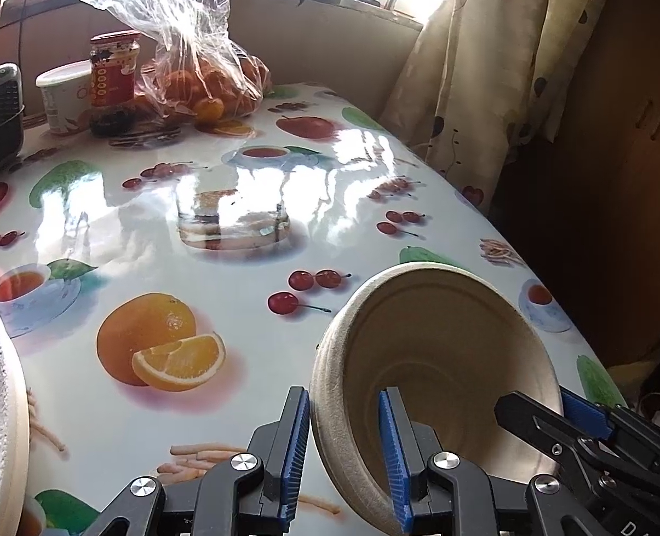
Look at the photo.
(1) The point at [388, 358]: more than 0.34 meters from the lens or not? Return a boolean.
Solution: false
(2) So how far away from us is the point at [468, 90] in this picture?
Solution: about 0.508 meters
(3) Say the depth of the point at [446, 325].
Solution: about 0.172 meters
